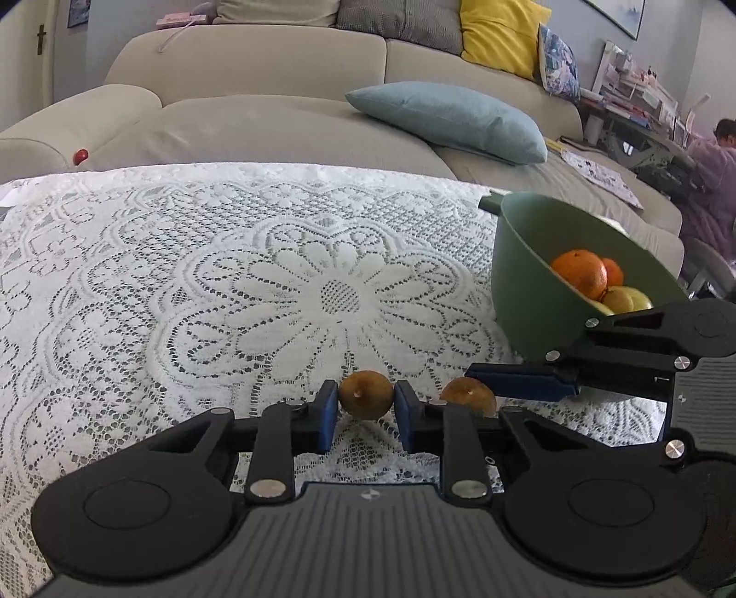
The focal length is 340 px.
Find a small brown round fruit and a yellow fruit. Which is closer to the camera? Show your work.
Small brown round fruit: pixel (366, 393), depth ≈ 15.0 cm
Yellow fruit: pixel (617, 297), depth ≈ 19.8 cm
Depths: 15.0 < 19.8
Closer to the camera: small brown round fruit
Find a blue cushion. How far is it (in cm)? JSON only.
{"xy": [456, 117], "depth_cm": 61.9}
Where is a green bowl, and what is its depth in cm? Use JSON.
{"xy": [543, 314], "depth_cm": 17.5}
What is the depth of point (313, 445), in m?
0.102
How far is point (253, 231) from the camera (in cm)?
28.7
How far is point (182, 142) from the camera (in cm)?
45.7
